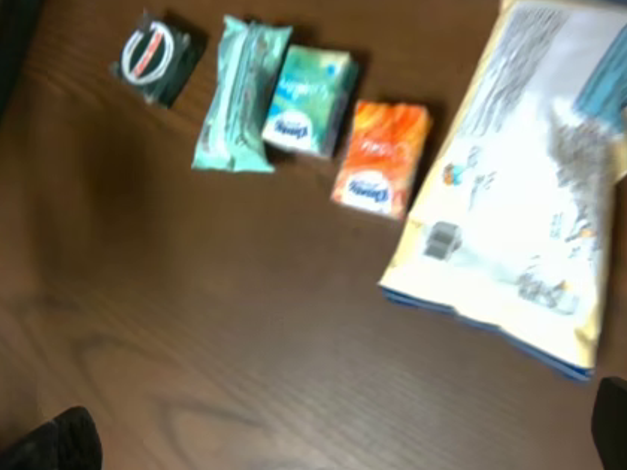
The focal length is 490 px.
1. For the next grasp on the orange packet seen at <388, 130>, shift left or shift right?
right
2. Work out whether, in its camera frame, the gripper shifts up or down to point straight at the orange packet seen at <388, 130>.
up
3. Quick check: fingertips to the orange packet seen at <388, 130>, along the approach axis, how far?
approx. 25.6 centimetres
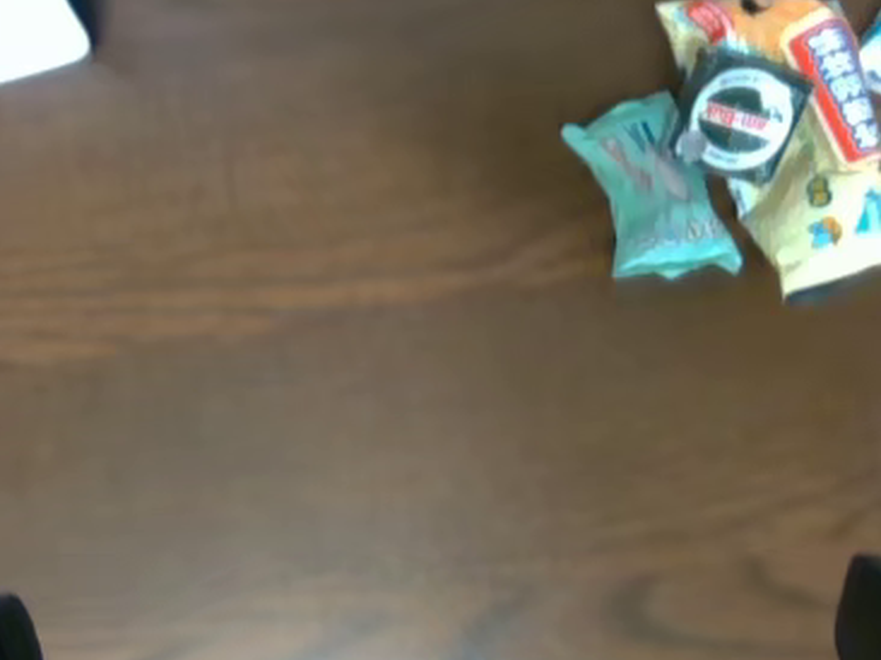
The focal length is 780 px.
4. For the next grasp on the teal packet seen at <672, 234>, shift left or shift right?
right
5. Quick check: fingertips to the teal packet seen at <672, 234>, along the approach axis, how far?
approx. 36.7 centimetres
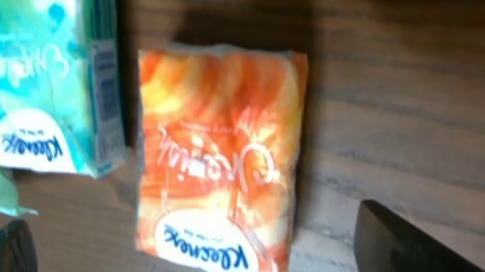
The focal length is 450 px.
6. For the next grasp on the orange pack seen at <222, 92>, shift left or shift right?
right
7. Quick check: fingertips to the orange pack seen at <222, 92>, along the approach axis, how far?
approx. 4.9 centimetres
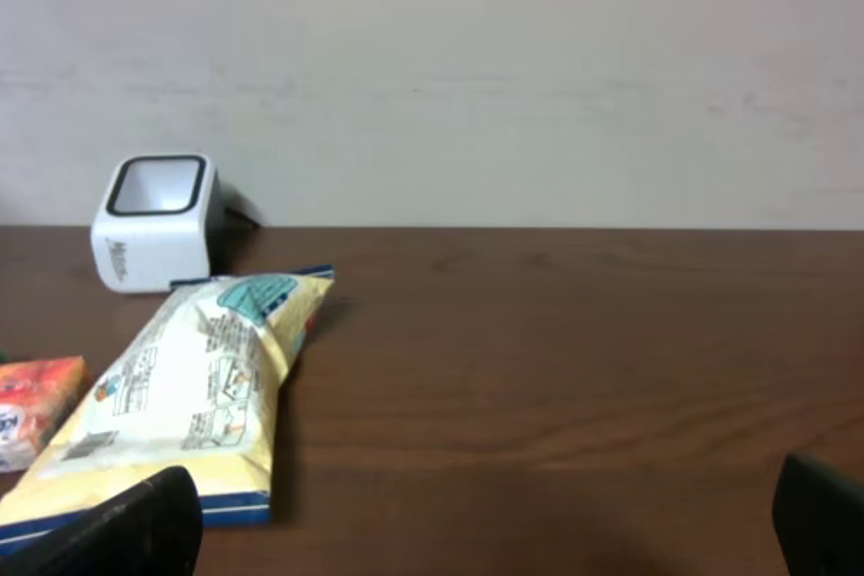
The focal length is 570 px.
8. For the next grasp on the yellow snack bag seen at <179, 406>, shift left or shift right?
left
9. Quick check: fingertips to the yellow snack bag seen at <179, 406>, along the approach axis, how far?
approx. 18.3 centimetres
